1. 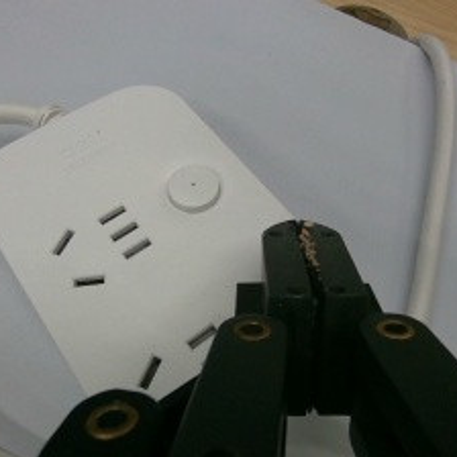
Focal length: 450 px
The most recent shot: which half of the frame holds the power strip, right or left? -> left
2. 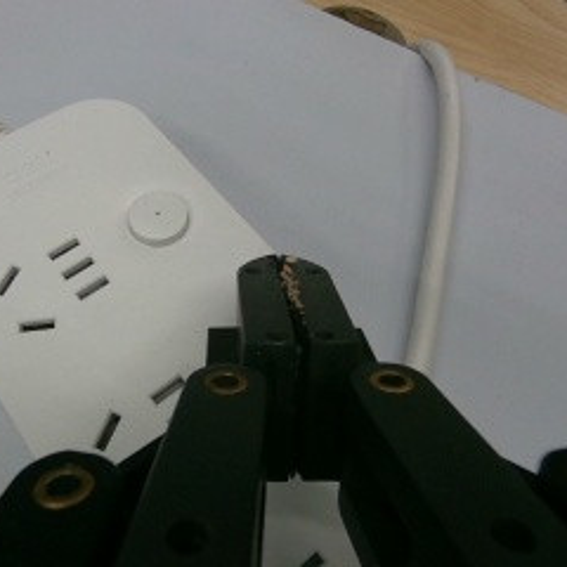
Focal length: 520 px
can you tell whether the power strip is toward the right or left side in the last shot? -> left
